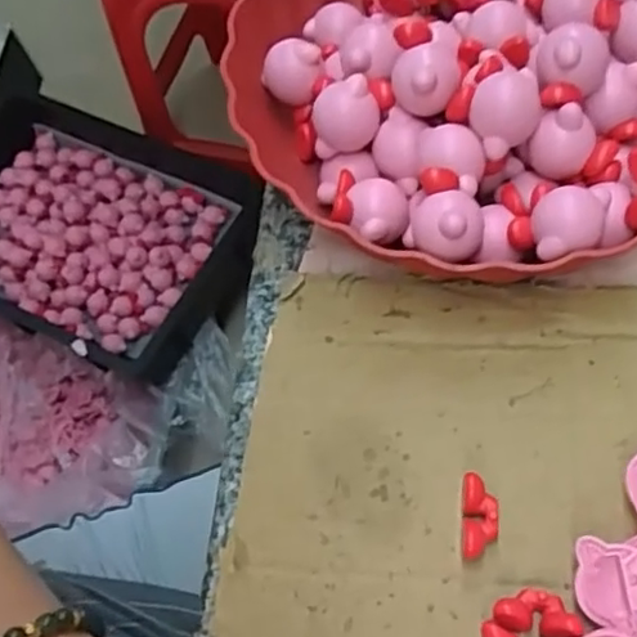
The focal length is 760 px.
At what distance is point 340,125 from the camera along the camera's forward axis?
34.2 centimetres

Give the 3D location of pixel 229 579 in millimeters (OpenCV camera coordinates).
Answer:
(-35, 103, 298)

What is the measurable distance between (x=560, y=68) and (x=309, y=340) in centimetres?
15.5

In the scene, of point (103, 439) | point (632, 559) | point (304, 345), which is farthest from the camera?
point (103, 439)

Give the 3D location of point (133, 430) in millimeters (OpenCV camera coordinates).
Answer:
(-248, 153, 1052)

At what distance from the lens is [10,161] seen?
4.264ft

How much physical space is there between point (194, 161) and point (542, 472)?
97.9 cm

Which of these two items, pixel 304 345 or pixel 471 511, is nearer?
pixel 471 511

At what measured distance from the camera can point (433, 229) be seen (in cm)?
30.0

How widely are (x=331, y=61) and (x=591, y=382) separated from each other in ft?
0.68

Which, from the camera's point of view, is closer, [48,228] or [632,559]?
[632,559]

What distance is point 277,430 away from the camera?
323mm

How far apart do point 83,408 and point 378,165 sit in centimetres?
89.0

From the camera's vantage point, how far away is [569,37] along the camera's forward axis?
1.025 ft

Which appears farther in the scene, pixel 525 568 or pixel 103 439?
pixel 103 439

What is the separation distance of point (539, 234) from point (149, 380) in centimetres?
84.5

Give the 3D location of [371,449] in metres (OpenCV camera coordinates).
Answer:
(0.022, 0.055, 0.312)

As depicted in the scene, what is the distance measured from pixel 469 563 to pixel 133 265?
36.14 inches

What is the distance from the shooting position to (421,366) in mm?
329

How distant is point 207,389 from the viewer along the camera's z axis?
108.6cm

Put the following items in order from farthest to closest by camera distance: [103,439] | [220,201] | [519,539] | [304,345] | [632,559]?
[220,201] > [103,439] > [304,345] > [519,539] > [632,559]

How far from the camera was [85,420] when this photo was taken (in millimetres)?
1131

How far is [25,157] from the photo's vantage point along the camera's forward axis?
1.29m
